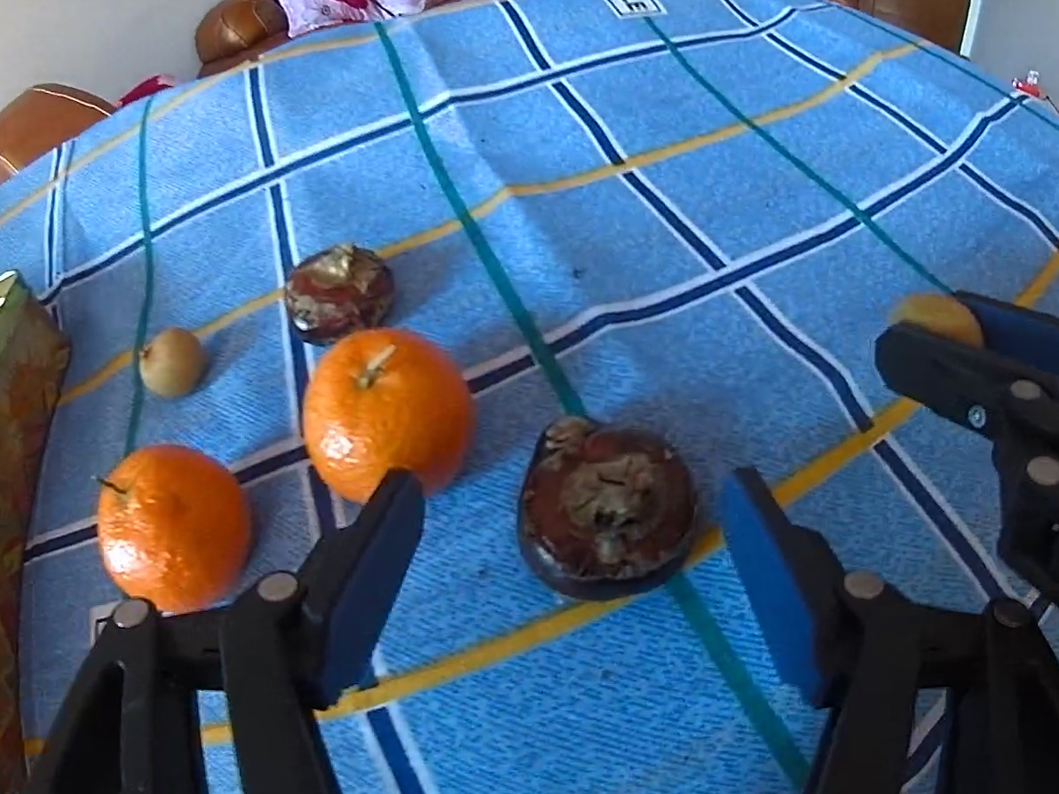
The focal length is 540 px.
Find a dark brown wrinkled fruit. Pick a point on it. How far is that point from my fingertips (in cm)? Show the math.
Where the fingertips would meet: at (570, 480), depth ≈ 13.1 cm
Dark brown wrinkled fruit: at (609, 499), depth ≈ 11.3 cm
Ahead = object depth - fingertip depth = 11.3 - 13.1 = -1.8 cm
Right of the fingertips ≈ 0.8 cm
Down from the fingertips ≈ 0.0 cm
Straight-line distance = √(ahead² + right² + down²) = √((-1.8)² + 0.8² + 0.0²) = 2.0 cm
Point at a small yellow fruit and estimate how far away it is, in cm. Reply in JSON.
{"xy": [169, 362], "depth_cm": 15.7}
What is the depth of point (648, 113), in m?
0.255
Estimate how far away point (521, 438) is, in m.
0.152
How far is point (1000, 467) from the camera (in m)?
0.075
